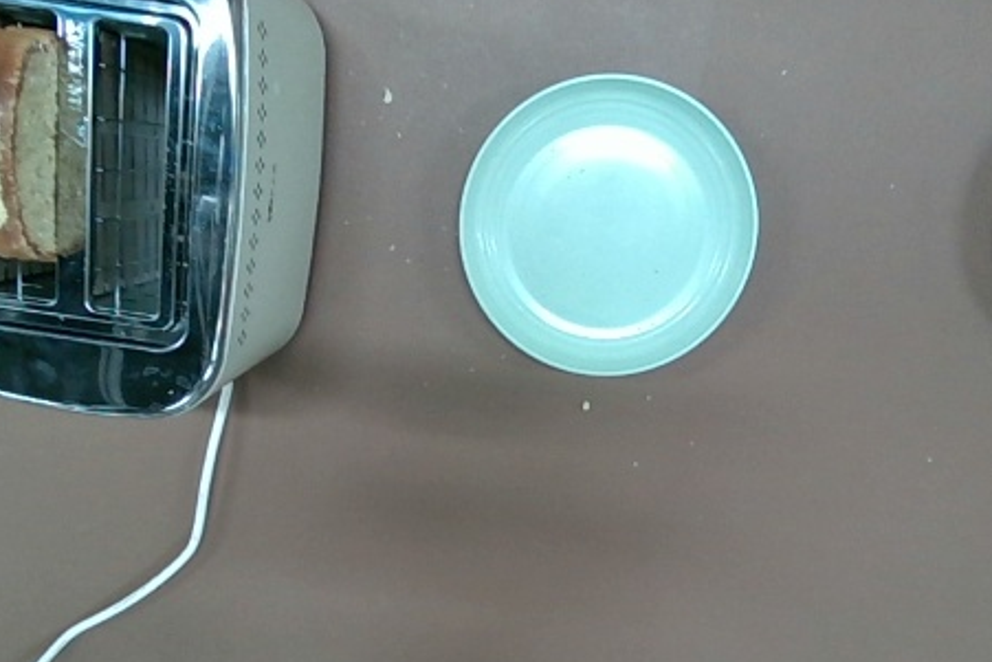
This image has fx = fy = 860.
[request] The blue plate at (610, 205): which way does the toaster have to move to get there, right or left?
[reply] right
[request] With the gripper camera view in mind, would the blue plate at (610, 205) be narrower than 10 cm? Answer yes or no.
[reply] no
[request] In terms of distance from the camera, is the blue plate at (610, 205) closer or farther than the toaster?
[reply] farther
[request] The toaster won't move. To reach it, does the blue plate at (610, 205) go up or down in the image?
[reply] up
